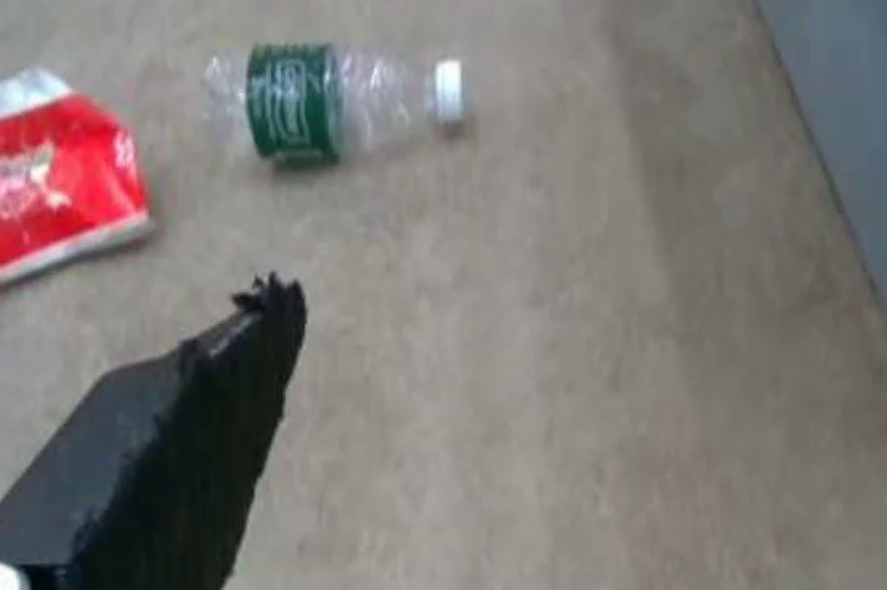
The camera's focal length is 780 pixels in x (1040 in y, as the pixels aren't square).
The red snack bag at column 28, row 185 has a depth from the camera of 0.527m.
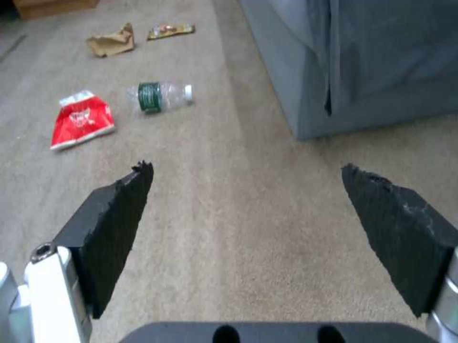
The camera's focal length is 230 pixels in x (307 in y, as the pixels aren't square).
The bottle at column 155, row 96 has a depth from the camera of 0.646m.
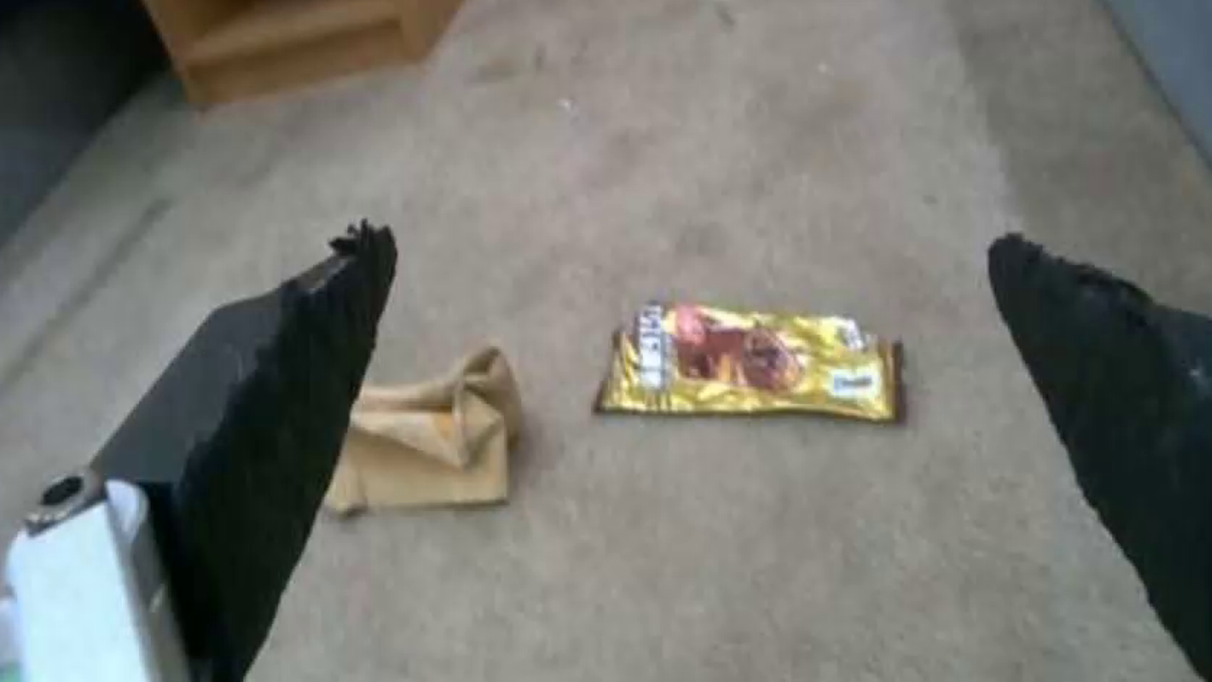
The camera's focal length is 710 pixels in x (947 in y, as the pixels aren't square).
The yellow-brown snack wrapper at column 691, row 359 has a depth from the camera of 0.503m.
